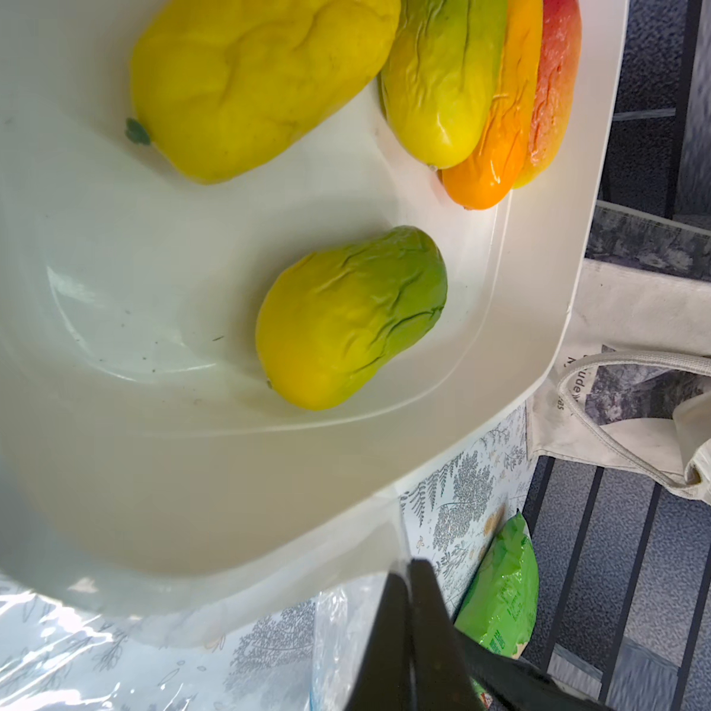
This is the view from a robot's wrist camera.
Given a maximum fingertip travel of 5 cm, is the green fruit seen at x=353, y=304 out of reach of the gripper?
yes
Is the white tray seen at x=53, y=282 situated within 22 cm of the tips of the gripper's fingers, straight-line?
yes
